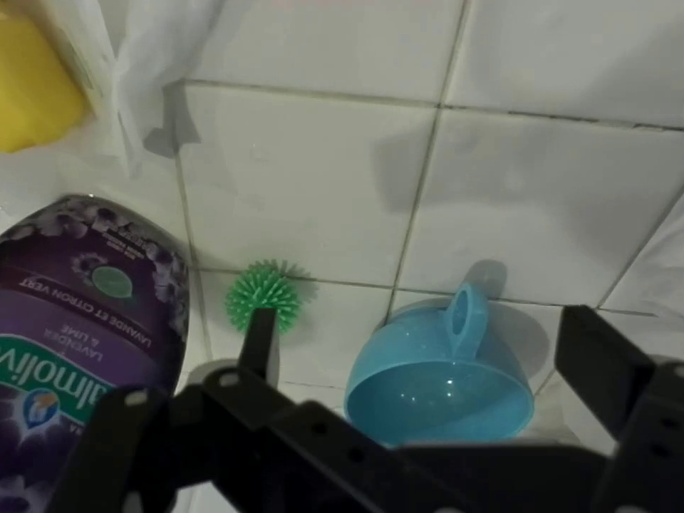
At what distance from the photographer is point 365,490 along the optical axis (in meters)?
0.076

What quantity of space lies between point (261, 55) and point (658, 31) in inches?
5.49

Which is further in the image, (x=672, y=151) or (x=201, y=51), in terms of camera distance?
(x=672, y=151)

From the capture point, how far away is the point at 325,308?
30.2cm

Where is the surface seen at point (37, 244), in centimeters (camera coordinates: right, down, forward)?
(-13.2, -0.5, 22.1)

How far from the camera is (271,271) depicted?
267mm

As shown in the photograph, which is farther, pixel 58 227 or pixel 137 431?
pixel 58 227

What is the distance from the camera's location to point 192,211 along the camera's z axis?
254mm

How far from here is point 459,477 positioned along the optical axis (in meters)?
0.086

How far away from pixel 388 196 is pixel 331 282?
2.63 inches

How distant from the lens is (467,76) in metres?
0.199

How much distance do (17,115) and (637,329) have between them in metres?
0.317

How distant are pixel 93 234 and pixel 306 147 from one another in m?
0.106

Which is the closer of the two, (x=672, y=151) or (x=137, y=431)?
(x=137, y=431)

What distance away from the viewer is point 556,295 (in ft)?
0.927

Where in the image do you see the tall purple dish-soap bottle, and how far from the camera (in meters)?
[76,299], 0.215 meters

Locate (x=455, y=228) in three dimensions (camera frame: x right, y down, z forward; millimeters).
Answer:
(54, -13, 253)

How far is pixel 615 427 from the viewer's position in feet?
0.441
